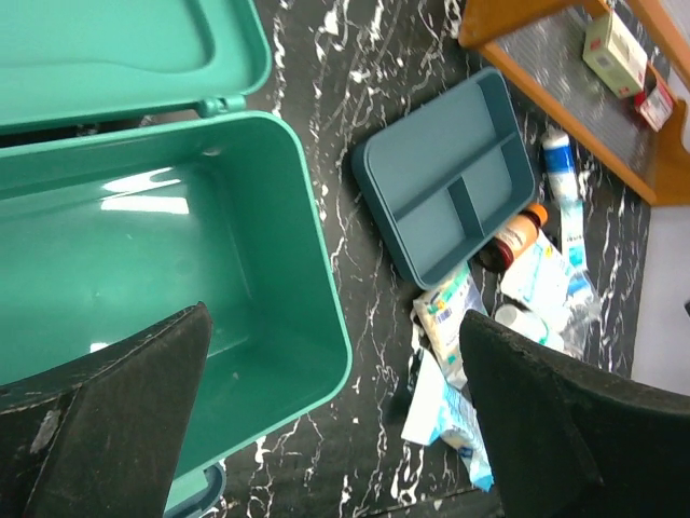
Query: What is the distance between the camera and pixel column 316, row 65?
Result: Around 14.0 inches.
Query: please estimate depth for pixel column 628, row 95
Result: Around 25.5 inches.
Query: Which object has the greater depth, pixel column 533, row 328 or pixel column 166, row 260?
Result: Pixel column 533, row 328.
Query: How far away does pixel column 276, row 236 sit from the point where this was shot?
Result: Around 10.3 inches.
Query: Looking at this photo, what's the depth of pixel column 401, row 112?
Result: Around 16.1 inches.
